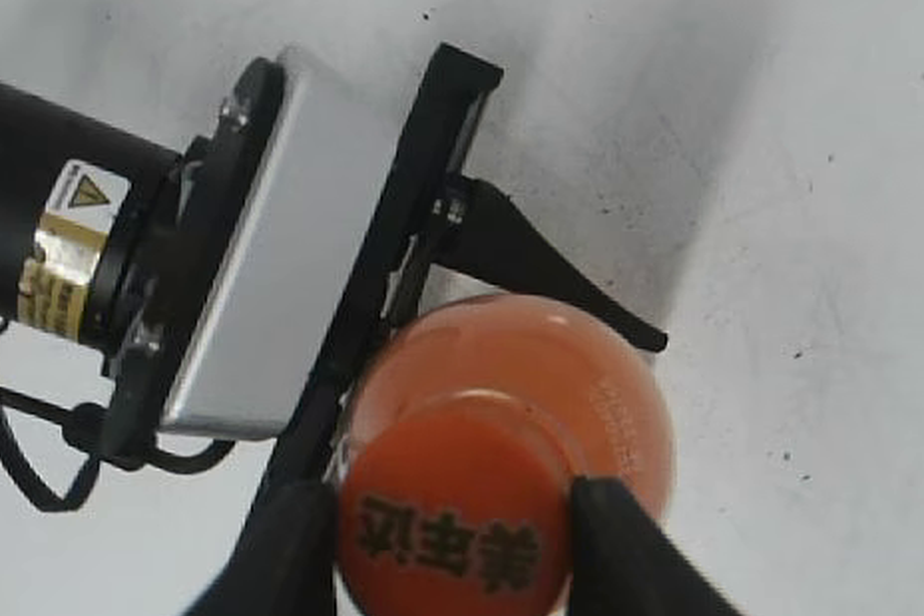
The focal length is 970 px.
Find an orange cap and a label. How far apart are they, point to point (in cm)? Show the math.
Orange cap: pixel (455, 499), depth ~ 11.1 cm
Label: pixel (88, 196), depth ~ 22.4 cm
Offset in the image plane ~ 10.0 cm
Depth offset = 22.4 - 11.1 = 11.3 cm
Total distance = sqrt(offset in the image plane**2 + depth offset**2) = sqrt(10.0**2 + 11.3**2) = 15.1 cm
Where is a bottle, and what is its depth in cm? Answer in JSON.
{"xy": [498, 399], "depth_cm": 12.6}
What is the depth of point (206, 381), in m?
0.167
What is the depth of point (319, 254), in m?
0.171
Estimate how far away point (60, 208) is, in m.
0.222
